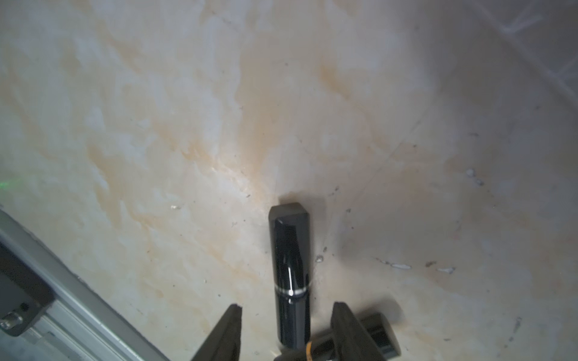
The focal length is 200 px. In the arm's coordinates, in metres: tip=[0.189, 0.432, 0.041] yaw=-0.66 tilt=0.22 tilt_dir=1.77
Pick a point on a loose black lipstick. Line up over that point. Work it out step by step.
Loose black lipstick: pixel (291, 272)
Where the gripper would land: (289, 295)
Offset right in the image ≈ 0.001 m
Offset up in the image ≈ 0.013 m
Image right, in the arm's axes = (cos(yaw), sin(yaw)) = (cos(-0.66), sin(-0.66)) = (0.790, -0.613)
Image up, in the arm's axes = (-sin(yaw), cos(yaw)) = (0.613, 0.790)
Move = offset right * image right + offset up * image up = 0.001 * (0.790, -0.613) + 0.013 * (0.613, 0.790) = (0.009, 0.010) m
Target = tip + move = (0.189, 0.432) + (0.009, 0.010) = (0.198, 0.442) m
Length of the move = sqrt(0.009^2 + 0.010^2) = 0.013 m
Lined up before moving (within 0.02 m)? 0.013 < 0.02, so yes
